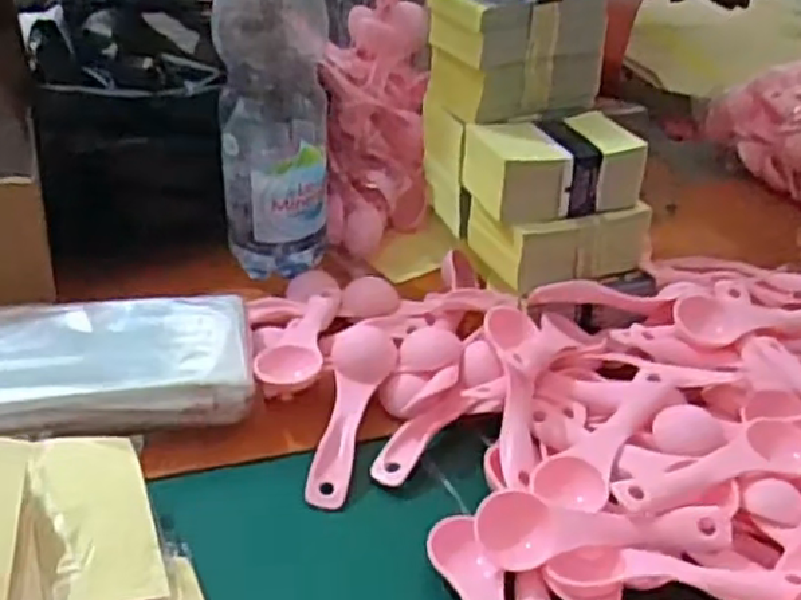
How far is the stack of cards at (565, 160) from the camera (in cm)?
56.6
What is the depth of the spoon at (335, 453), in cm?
49.3
